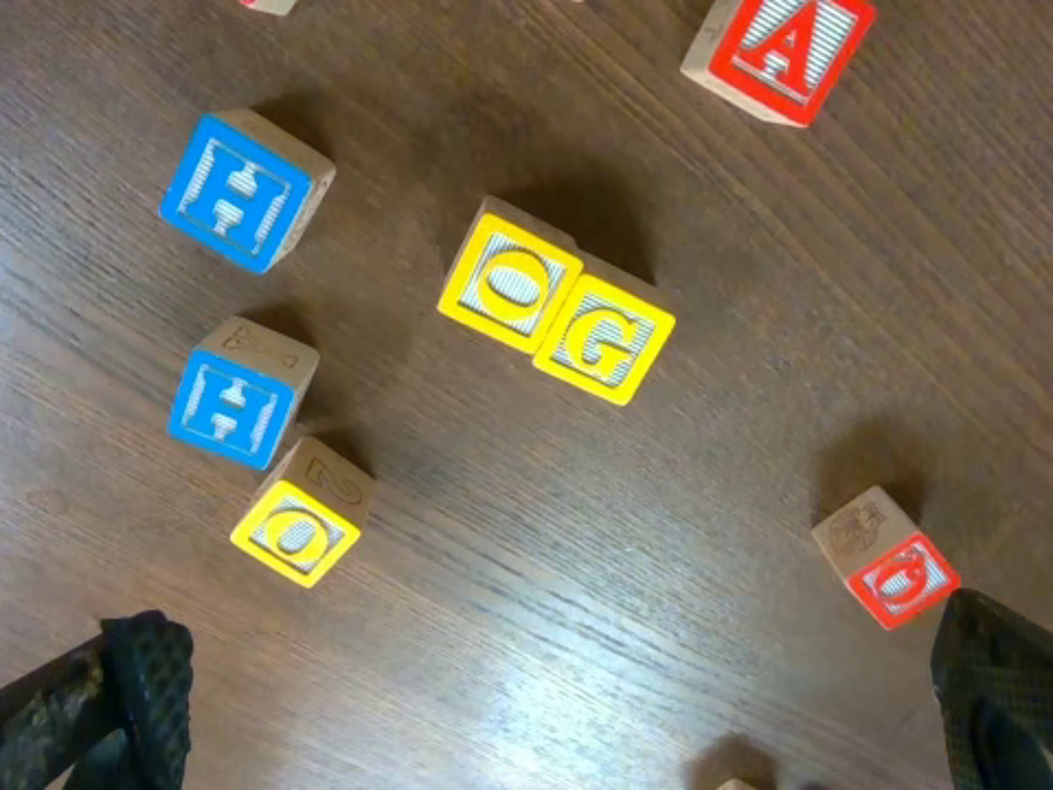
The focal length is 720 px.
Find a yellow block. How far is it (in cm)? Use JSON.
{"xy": [512, 275], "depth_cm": 19.1}
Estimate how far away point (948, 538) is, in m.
0.269
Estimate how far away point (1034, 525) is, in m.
0.268
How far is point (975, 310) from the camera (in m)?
0.232
